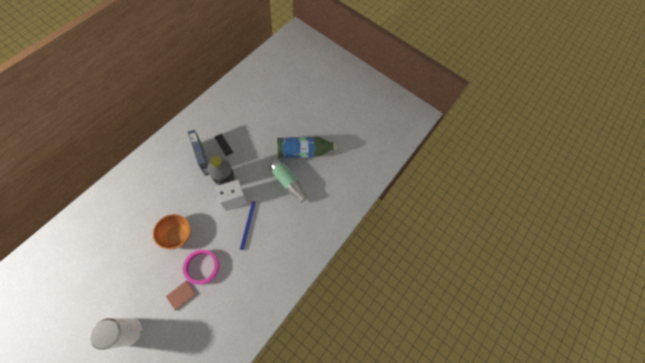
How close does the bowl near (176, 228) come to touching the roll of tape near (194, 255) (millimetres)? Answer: 31 millimetres
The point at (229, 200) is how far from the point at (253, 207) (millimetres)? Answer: 90 millimetres
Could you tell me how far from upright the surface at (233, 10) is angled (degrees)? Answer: 0 degrees
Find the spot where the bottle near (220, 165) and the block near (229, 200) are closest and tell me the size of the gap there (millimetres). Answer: 13 millimetres
